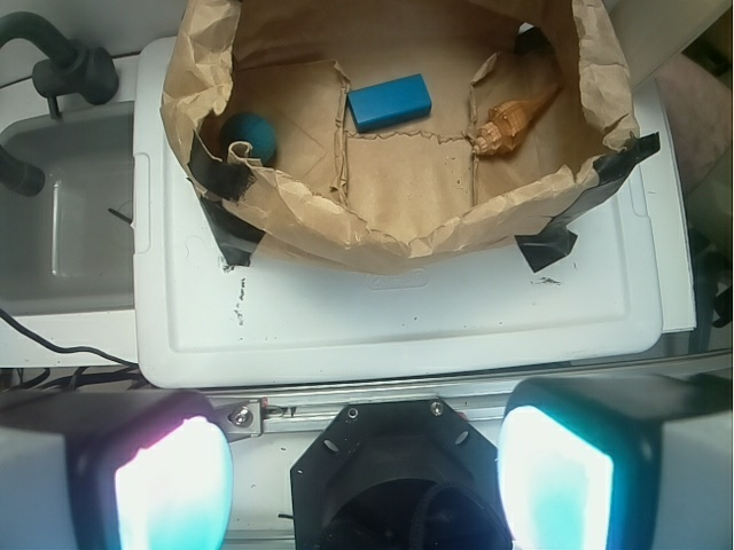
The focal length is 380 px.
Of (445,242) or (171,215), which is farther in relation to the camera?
(171,215)

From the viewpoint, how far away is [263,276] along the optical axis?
29.0 centimetres

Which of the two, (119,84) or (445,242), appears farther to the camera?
(119,84)

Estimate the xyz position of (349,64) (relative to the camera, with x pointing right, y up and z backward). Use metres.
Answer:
(0.000, 0.173, -0.297)

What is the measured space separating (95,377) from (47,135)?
224mm

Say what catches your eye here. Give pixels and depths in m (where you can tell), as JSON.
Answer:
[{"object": "grey tray", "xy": [57, 218]}, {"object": "shell", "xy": [510, 120], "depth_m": 0.261}]

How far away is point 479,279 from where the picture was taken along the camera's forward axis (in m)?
0.282

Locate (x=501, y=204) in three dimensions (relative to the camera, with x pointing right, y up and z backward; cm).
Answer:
(6.1, 3.1, -15.0)

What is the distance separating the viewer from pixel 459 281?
11.14 inches

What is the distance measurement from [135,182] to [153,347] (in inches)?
5.31

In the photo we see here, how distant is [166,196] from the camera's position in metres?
0.300

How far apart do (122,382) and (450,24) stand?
15.27 inches

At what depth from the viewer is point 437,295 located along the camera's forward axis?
0.283 m

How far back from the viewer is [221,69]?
195 millimetres

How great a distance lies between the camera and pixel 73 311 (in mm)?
304

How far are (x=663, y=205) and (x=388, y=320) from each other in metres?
0.237

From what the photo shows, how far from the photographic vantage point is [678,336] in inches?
10.67
